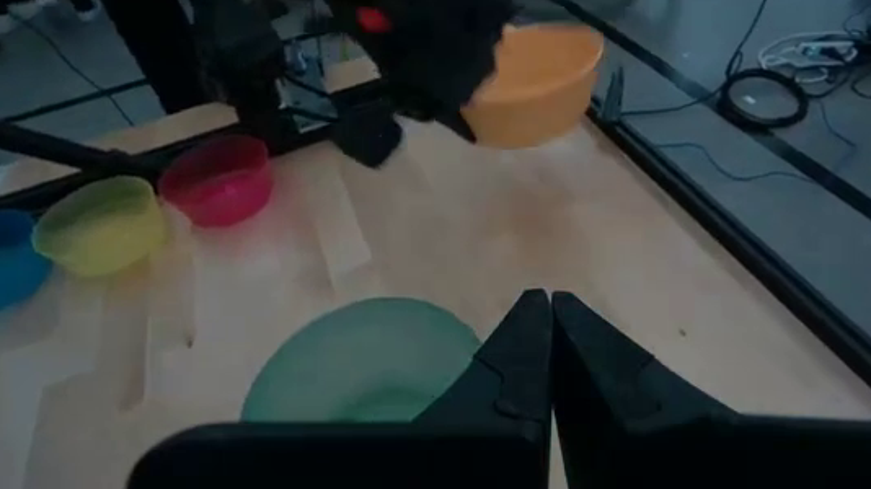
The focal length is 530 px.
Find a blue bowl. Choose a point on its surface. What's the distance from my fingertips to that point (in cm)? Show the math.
Where the fingertips would meet: pixel (538, 314), depth ≈ 10.9 cm
Blue bowl: pixel (5, 268), depth ≈ 52.9 cm
Ahead = object depth - fingertip depth = 52.9 - 10.9 = 42.0 cm
Right of the fingertips ≈ -49.7 cm
Down from the fingertips ≈ 2.6 cm
Distance = sqrt(ahead^2 + right^2 + down^2) = sqrt(42.0^2 + (-49.7)^2 + 2.6^2) = 65.1 cm
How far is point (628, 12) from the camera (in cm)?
248.5
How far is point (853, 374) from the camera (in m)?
0.396
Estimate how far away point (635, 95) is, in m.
2.000
